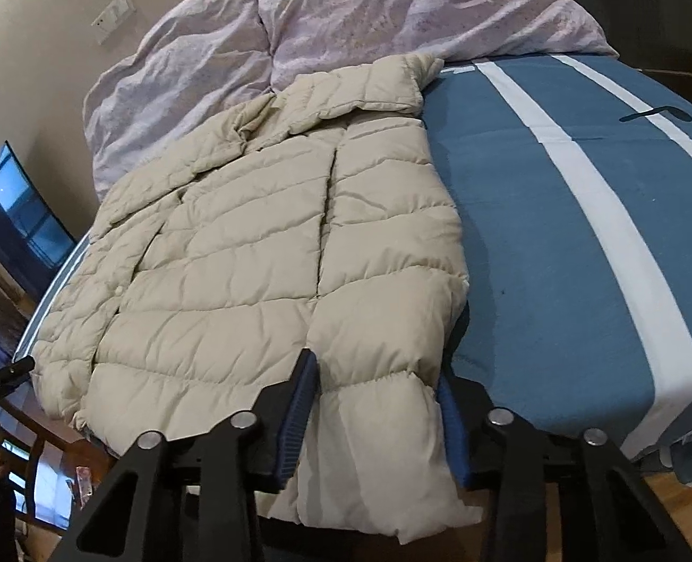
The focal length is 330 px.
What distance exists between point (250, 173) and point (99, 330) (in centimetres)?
17.9

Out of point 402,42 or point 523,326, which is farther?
point 402,42

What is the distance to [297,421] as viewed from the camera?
0.273ft

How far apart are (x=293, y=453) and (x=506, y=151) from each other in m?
0.225

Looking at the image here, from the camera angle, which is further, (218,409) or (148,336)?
(148,336)

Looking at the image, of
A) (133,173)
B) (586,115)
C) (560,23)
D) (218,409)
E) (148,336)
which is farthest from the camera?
(133,173)

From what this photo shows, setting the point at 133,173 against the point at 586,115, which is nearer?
the point at 586,115

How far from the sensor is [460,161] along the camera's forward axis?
21.1 centimetres

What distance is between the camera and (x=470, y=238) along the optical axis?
16.2 centimetres

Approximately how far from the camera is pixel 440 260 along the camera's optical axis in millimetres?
125

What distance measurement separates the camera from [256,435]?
72 millimetres

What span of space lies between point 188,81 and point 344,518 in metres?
0.734

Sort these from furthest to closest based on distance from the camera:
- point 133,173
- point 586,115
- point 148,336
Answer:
point 133,173, point 586,115, point 148,336

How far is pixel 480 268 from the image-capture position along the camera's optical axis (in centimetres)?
14.6

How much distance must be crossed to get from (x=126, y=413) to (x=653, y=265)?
27.2 centimetres

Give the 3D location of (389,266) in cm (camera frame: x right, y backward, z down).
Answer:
(1.8, -13.2, -0.6)

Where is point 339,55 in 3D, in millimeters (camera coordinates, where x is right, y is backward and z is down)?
(-19, -446, -370)

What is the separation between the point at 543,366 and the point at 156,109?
81.0cm

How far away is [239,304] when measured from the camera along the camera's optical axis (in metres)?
0.150

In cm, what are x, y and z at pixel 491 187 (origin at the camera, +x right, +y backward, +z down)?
(8.8, -18.0, -5.8)

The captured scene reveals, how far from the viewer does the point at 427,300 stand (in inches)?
4.35

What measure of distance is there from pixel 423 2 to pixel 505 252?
0.441 metres

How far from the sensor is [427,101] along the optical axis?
314 millimetres
